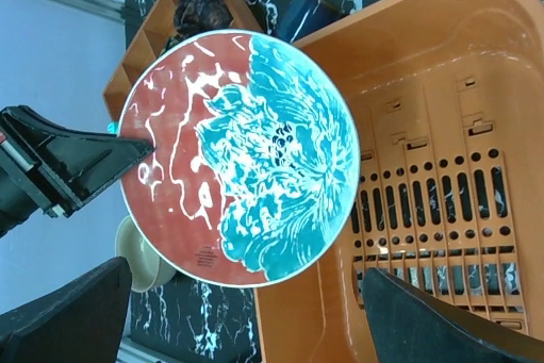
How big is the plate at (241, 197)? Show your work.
True size ~ 21.1 cm
Edge pixels: (239, 30), (239, 286)
Size in the image = 286 - 30 = 256 px
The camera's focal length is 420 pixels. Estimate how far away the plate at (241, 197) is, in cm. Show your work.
Distance = focal length * true size / size in the image = 420 * 21.1 / 256 = 34.6 cm
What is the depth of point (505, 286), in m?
0.405
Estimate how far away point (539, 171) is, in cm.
38.3
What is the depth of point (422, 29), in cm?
35.0
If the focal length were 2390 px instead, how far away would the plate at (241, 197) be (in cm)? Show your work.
Distance = focal length * true size / size in the image = 2390 * 21.1 / 256 = 197.0 cm
